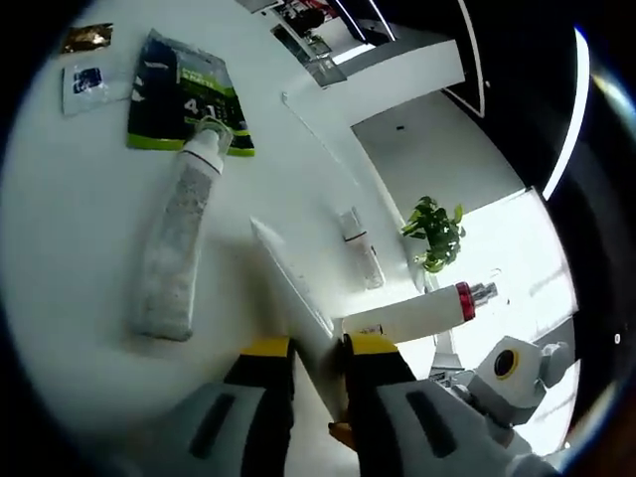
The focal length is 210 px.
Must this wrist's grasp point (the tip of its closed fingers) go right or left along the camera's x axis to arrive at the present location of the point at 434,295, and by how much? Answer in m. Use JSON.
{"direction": "right", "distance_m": 0.102}

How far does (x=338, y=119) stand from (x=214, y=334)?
816 millimetres

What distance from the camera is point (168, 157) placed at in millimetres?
94

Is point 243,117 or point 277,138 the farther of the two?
point 277,138

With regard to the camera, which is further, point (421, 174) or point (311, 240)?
point (421, 174)

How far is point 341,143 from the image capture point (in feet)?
1.831

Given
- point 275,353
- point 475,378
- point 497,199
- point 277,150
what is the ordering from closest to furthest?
1. point 275,353
2. point 277,150
3. point 475,378
4. point 497,199

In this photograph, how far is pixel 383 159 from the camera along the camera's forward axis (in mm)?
3032

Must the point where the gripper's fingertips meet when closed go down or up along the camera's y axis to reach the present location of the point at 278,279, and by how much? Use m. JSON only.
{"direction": "up", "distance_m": 0.027}

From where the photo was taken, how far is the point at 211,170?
0.295ft

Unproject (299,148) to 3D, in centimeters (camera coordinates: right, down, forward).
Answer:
(-3.2, -12.4, 27.2)

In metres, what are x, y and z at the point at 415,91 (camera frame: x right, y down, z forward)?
(1.300, -2.022, 2.161)

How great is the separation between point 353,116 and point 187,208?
305.3 centimetres

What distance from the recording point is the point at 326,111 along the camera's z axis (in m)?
0.578

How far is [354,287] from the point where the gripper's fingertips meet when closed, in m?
0.143

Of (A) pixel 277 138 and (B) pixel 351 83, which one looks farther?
(B) pixel 351 83

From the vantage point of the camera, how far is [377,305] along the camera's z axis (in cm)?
31.5

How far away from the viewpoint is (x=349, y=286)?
25.0cm

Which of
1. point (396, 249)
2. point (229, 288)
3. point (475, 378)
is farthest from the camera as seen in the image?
point (475, 378)

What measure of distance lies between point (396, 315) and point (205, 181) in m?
0.178

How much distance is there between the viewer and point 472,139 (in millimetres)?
2303

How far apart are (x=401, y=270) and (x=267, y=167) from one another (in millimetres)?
607

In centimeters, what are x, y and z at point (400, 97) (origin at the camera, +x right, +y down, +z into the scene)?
(109.0, -193.4, 226.9)

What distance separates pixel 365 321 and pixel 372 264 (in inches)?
4.40

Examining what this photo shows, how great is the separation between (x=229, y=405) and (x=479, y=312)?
101.99 inches

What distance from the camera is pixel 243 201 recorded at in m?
0.144

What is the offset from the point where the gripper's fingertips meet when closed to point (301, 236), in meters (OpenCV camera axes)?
(-0.017, -0.052, 0.072)
